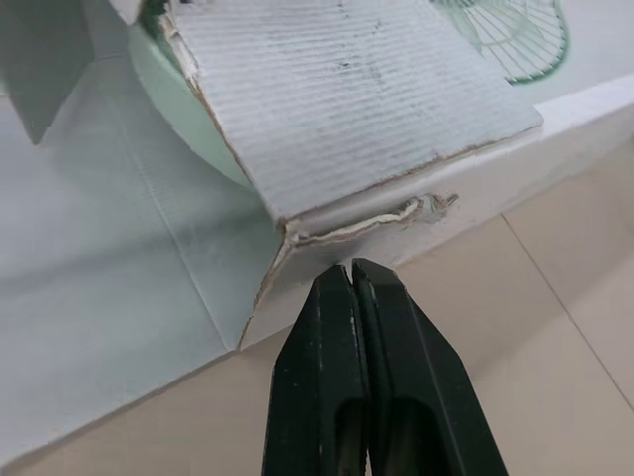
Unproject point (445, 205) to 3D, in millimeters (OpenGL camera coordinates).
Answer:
(36, 11, -110)

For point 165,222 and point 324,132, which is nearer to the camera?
point 324,132

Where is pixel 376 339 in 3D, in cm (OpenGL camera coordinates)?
(1.0, -1.7, -6.7)

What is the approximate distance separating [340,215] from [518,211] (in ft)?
0.534

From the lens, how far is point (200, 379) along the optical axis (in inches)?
4.94

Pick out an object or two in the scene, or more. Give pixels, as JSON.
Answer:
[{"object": "pale green fan", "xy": [172, 100]}]

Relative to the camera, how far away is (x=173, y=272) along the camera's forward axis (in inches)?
5.44

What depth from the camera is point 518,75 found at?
0.109m

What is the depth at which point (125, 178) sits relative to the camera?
149 mm

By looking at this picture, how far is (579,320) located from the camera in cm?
18.1

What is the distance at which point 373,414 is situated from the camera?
0.061 metres

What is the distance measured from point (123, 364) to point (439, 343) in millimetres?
101

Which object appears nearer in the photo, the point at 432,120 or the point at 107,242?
the point at 432,120

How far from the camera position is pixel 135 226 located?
0.142 metres

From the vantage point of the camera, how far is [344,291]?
80mm

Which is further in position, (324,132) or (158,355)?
(158,355)

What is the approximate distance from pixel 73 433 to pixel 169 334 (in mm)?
37

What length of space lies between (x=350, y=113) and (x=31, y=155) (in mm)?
128
